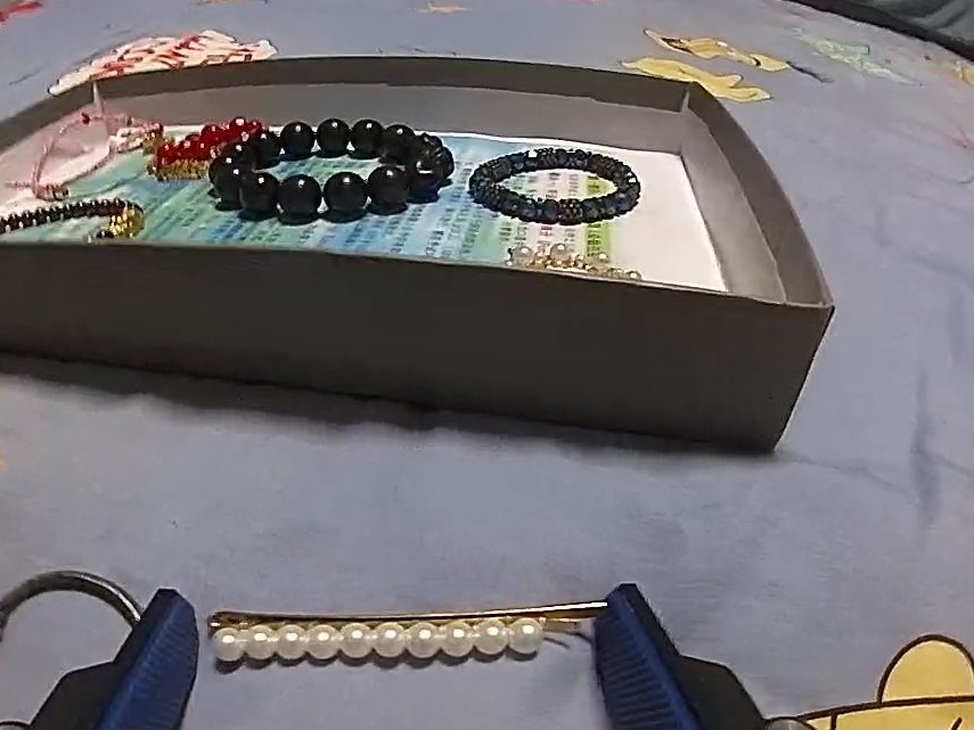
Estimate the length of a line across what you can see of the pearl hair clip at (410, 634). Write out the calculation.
Physical size: about 6.3 cm
Opposite edges: (211, 640), (577, 630)
Size in the image = sqrt((577 - 211)^2 + (640 - 630)^2) = 366 px
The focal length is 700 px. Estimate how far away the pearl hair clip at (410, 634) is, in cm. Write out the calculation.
Distance = focal length * physical size / size in the image = 700 * 6.3 / 366 = 12.0 cm
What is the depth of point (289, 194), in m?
0.22
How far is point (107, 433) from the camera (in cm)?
15.2
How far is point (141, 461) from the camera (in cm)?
14.6
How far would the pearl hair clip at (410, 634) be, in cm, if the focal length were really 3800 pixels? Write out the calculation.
Distance = focal length * physical size / size in the image = 3800 * 6.3 / 366 = 65.4 cm
